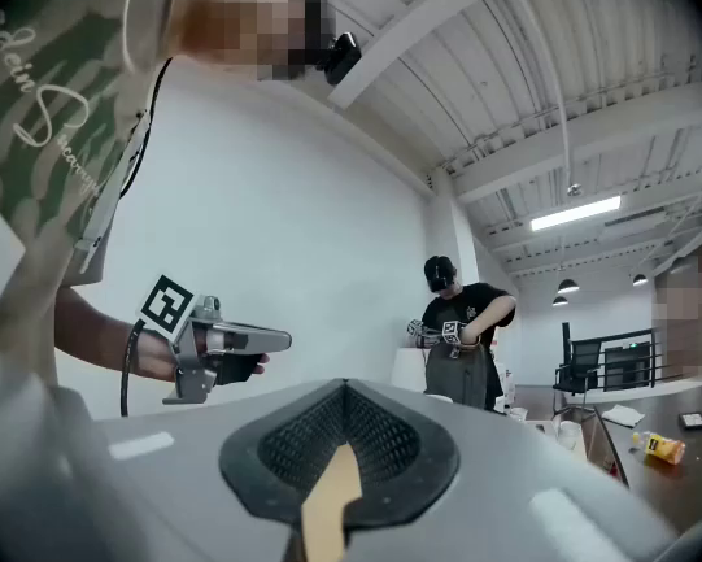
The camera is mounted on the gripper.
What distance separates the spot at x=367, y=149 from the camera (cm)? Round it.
142 centimeters, roughly.
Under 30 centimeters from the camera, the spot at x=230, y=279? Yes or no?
no
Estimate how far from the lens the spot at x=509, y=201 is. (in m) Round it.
The spot at x=509, y=201 sits about 2.35 meters away.
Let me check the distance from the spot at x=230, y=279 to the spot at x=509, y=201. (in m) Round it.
Around 3.47 meters.
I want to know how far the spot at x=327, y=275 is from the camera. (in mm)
979 millimeters or so.
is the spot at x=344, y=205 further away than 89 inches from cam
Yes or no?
no
